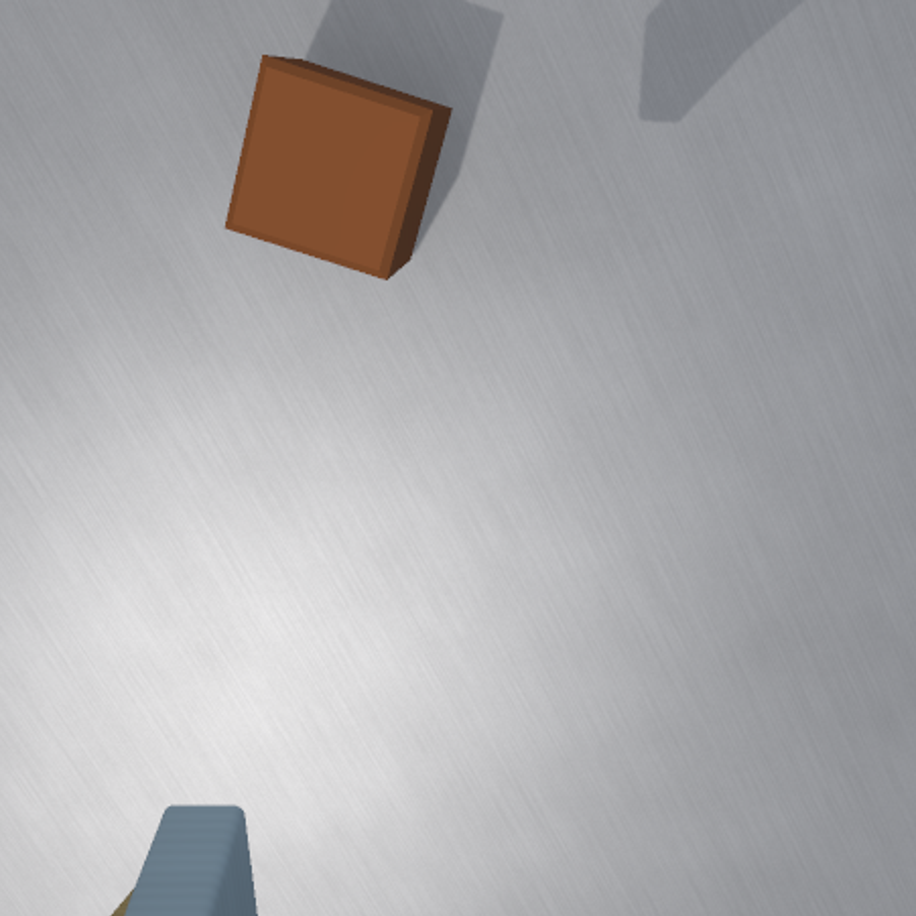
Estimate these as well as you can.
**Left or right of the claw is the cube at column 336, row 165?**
left

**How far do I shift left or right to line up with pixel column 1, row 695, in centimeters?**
left 12.1

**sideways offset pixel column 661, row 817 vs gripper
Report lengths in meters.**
right 0.025

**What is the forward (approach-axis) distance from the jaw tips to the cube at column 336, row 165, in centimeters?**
10.4

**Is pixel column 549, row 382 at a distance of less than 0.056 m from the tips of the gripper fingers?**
no

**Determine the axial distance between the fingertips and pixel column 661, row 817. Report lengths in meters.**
0.113

